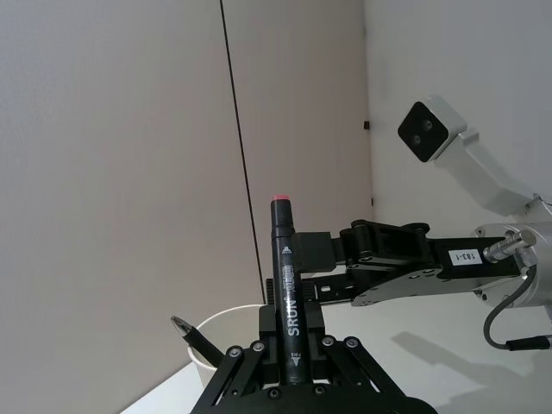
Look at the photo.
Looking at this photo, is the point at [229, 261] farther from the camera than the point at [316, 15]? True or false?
False.

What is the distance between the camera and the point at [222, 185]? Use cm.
It's 45.0 cm away.

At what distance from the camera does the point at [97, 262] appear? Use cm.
It's roughly 32.8 cm from the lens.

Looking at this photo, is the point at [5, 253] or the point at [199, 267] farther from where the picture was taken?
Looks like the point at [199, 267].

